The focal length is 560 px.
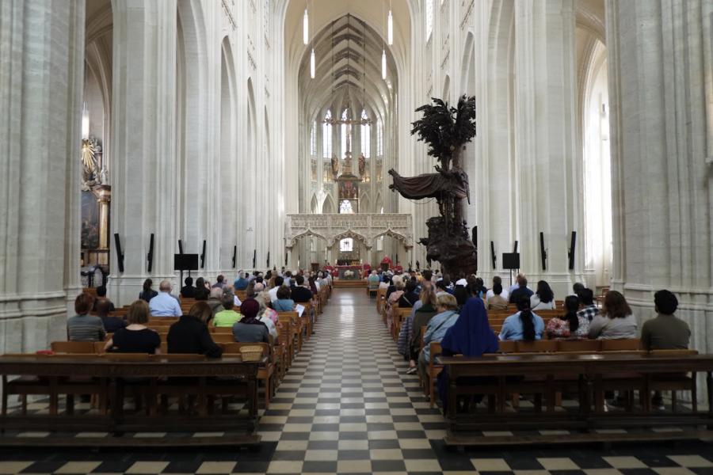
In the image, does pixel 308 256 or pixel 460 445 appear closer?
pixel 460 445

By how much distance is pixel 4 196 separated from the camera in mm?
6773

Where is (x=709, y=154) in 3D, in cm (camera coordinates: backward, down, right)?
(-657, -98, 417)

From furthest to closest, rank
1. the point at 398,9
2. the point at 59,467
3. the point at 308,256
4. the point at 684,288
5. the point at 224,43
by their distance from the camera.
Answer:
the point at 308,256 → the point at 398,9 → the point at 224,43 → the point at 684,288 → the point at 59,467

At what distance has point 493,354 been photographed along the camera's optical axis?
5410mm

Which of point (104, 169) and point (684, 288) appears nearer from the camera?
point (684, 288)

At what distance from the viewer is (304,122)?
53.3 m

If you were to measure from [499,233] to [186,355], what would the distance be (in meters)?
12.6

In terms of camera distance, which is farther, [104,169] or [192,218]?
[104,169]

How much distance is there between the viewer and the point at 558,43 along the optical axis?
40.8 ft

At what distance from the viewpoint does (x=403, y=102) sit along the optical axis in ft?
131

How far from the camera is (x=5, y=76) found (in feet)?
22.3

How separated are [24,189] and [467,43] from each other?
53.9 ft

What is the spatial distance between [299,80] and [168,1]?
3637 centimetres

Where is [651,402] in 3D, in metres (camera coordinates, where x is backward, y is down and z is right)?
(-6.15, 1.83, 3.26)

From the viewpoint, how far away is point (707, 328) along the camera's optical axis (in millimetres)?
6395

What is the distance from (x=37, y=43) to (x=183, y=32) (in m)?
10.6

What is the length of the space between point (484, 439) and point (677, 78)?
5141 millimetres

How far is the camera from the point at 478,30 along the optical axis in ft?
56.4

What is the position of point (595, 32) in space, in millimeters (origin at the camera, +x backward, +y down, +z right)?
(-20688, -7648, 8886)

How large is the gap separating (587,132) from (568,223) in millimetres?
14093

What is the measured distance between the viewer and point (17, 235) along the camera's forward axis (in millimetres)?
6922

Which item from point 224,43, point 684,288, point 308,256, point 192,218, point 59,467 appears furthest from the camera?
point 308,256
